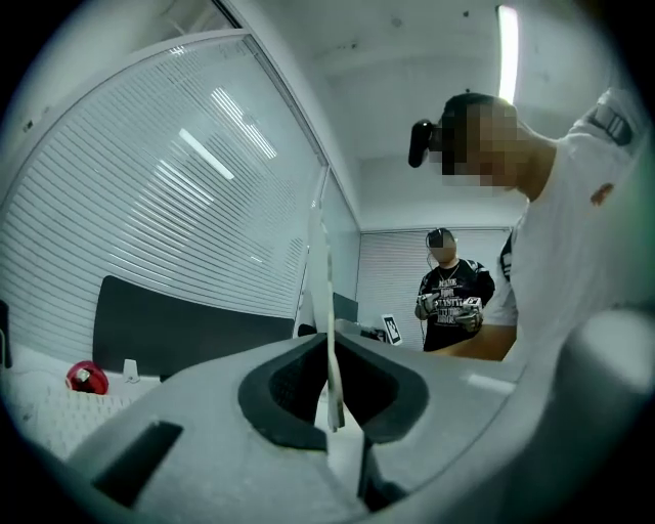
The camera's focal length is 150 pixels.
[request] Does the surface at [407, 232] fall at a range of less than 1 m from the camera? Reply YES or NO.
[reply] NO.
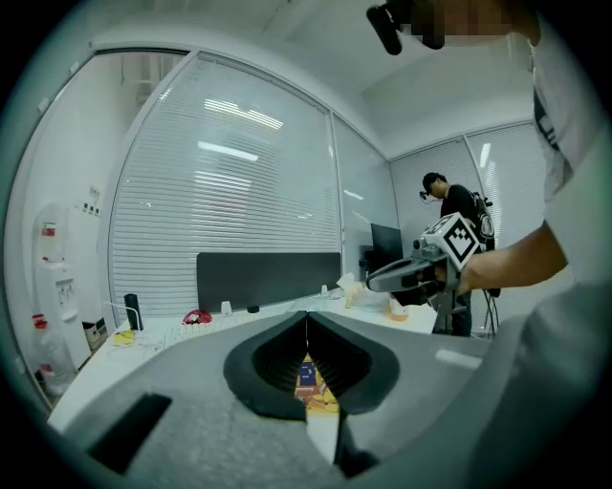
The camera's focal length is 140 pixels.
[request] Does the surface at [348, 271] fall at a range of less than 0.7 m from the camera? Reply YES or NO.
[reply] NO.
